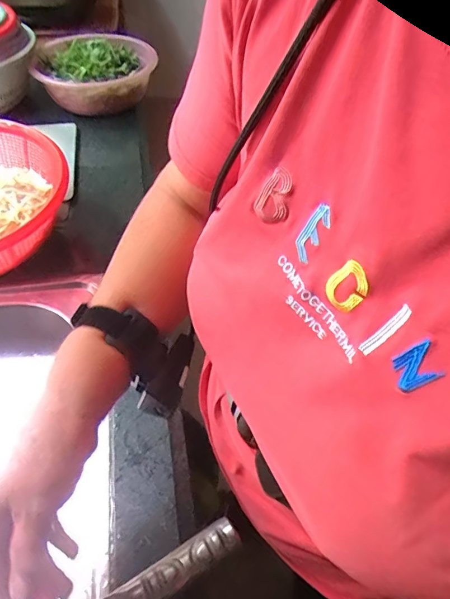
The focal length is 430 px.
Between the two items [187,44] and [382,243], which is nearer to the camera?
[382,243]

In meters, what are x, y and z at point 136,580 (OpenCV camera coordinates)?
(-0.072, 0.228, 0.352)

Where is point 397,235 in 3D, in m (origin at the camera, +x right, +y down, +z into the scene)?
(0.068, -0.025, 0.172)

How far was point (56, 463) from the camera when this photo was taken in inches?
11.29

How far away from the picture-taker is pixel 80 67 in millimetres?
864

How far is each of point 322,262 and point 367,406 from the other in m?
0.072

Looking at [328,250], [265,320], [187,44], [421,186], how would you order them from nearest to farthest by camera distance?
[421,186]
[328,250]
[265,320]
[187,44]

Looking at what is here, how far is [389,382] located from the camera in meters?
0.191

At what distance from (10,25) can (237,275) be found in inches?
34.55

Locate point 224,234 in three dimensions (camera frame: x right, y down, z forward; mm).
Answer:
(-1, -39, 263)

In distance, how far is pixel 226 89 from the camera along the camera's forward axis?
0.867ft

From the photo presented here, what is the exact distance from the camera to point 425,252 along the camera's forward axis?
166 mm

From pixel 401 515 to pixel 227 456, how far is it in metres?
0.220

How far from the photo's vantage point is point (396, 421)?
0.192m

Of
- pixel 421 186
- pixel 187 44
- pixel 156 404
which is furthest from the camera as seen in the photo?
pixel 187 44

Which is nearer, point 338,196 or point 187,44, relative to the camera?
point 338,196

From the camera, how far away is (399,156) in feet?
0.545

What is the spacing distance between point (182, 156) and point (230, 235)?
0.374 feet

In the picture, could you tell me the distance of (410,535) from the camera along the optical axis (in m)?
0.201

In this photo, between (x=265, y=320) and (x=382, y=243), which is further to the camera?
(x=265, y=320)

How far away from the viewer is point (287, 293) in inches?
9.23

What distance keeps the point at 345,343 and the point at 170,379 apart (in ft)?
0.600

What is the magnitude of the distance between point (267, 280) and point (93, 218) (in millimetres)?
558
